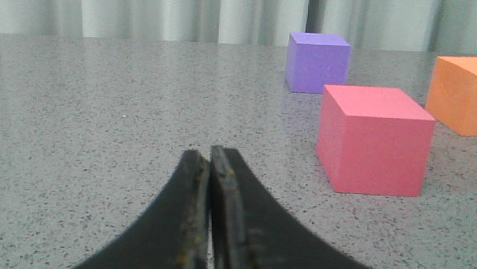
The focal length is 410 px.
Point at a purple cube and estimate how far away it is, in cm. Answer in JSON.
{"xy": [319, 56], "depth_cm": 47.4}
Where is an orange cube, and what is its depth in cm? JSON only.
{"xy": [452, 100], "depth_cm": 40.9}
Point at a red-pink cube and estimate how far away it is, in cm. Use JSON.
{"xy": [374, 132], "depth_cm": 28.1}
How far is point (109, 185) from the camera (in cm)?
29.4
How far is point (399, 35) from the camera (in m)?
0.71
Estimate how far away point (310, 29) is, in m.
0.73
